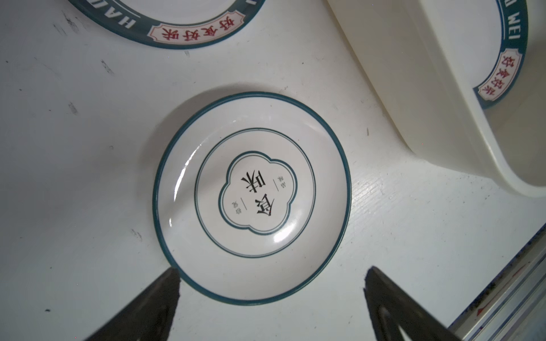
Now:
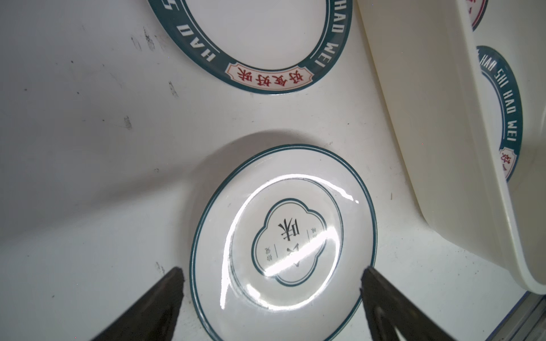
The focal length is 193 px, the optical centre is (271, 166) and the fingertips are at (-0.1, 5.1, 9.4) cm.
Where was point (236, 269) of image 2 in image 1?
[207, 226]
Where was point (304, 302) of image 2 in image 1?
[283, 248]
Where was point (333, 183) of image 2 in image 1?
[293, 128]
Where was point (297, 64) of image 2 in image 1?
[227, 9]
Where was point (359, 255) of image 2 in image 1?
[335, 197]
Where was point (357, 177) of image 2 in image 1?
[316, 116]
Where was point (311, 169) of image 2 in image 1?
[264, 117]
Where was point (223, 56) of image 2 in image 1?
[144, 20]
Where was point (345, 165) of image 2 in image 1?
[300, 106]
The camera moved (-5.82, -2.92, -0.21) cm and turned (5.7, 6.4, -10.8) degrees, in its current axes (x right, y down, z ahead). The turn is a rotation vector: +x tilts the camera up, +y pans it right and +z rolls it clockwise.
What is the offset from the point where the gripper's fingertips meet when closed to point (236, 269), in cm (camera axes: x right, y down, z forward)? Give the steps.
In image 1: (207, 226)
Lens distortion: small
Without the rotation = (207, 226) rotated by (-5.7, -6.4, 10.8) degrees = (166, 235)
Disparity in x = 166 - 236 = -70 px
Pixels from centre = 166 - 271 = -105 px
Depth = (focal length * move right - pixels from centre * move ahead) / disparity = (193 * (-5.82) - (-105) * (-0.21)) / (-70) = (-1123.26 - 22.05) / (-70) = -1145.31 / (-70) = 16.4 cm
Right of the camera ~ -3.0 cm
Down from the camera ~ 8.3 cm
Offset = (right, down, depth) - fingertips = (-3.0, 8.3, 16.4) - (-0.1, 5.1, 9.4) = (-2.9, 3.2, 7.0) cm
Between the fingers? no
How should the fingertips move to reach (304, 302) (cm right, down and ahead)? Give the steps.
In image 1: (283, 248)
Lens distortion: small
Without the rotation = (283, 248) rotated by (-5.7, -6.4, 10.8) degrees = (243, 271)
Disparity in x = 243 - 304 = -61 px
Pixels from centre = 243 - 271 = -28 px
Depth = (focal length * move right - pixels from centre * move ahead) / disparity = (193 * (-5.82) - (-28) * (-0.21)) / (-61) = (-1123.26 - 5.88) / (-61) = -1129.14 / (-61) = 18.5 cm
Right of the camera ~ 3.1 cm
Down from the camera ~ 12.3 cm
Offset = (right, down, depth) - fingertips = (3.1, 12.3, 18.5) - (-0.1, 5.1, 9.4) = (3.2, 7.2, 9.1) cm
Between the fingers? no
